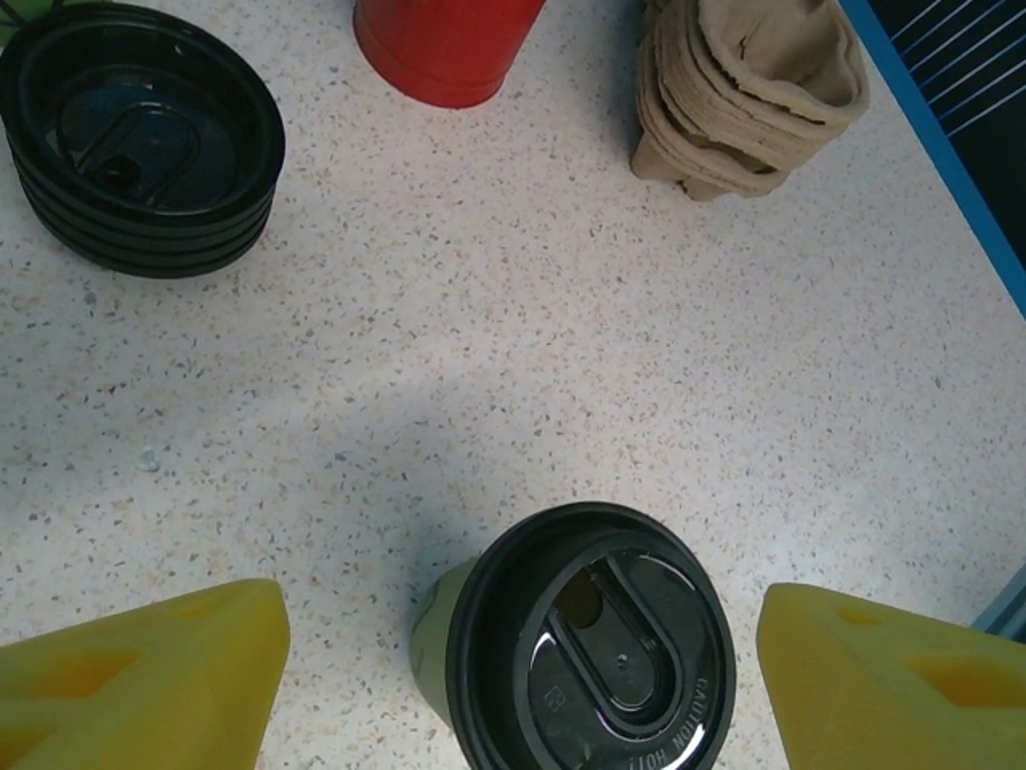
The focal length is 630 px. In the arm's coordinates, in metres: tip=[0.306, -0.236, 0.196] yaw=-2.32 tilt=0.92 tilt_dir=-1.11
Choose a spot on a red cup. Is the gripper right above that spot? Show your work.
Red cup: pixel (446, 52)
Going straight down, the gripper lands at: (330, 615)
Gap right in the picture ≈ 0.020 m
Gap up in the picture ≈ 0.266 m
Picture right, in the arm's axes = (cos(yaw), sin(yaw)) = (cos(-2.32), sin(-2.32)) = (-0.681, -0.732)
Picture up, in the arm's axes = (-sin(yaw), cos(yaw)) = (0.732, -0.681)
Move = gap right × picture right + gap up × picture up = 0.020 × (-0.681, -0.732) + 0.266 × (0.732, -0.681) = (0.181, -0.196) m
New position = tip + move = (0.306, -0.236) + (0.181, -0.196) = (0.487, -0.432) m
Distance to move = √(0.181² + (-0.196)²) = 0.267 m
Lined up (within 0.02 m)? 0.267 ≥ 0.02, so no
